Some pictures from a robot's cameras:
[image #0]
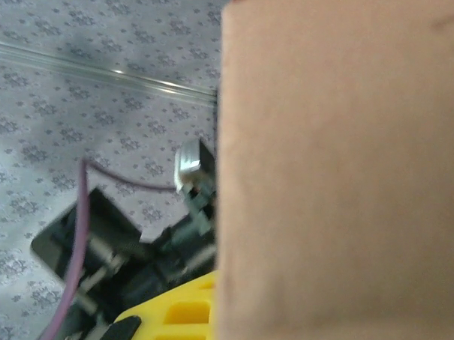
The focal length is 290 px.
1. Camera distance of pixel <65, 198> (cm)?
About 63.5 centimeters
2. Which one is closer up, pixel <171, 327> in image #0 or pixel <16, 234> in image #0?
Pixel <171, 327> in image #0
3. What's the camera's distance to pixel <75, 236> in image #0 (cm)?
About 22.4 centimeters
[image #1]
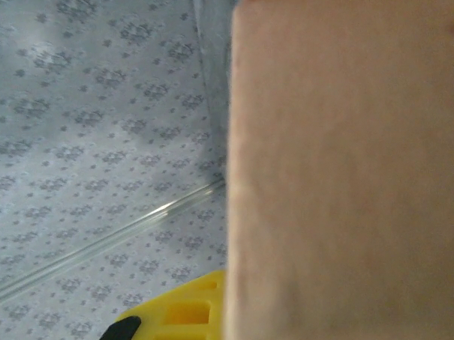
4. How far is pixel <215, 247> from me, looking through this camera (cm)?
About 77.6 centimeters
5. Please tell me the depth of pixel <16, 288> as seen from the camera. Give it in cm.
About 74.5 centimeters
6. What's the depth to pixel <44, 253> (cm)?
About 73.3 centimeters
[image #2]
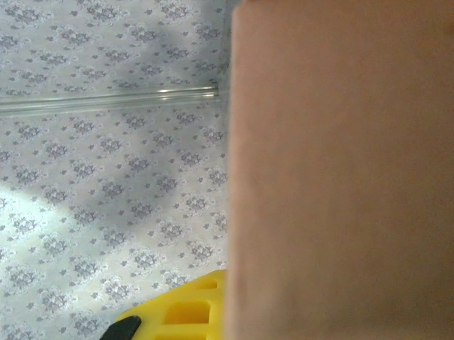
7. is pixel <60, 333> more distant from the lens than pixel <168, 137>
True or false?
False
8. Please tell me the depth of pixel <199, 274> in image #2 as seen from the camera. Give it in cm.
About 66.9 centimeters
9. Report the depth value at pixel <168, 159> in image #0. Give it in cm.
About 76.7 centimeters
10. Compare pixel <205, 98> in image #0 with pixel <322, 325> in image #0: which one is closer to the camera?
Pixel <322, 325> in image #0
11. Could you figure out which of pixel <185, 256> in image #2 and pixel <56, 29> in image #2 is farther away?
Pixel <185, 256> in image #2
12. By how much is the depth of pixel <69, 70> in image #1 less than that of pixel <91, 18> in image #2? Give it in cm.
8.3 centimeters
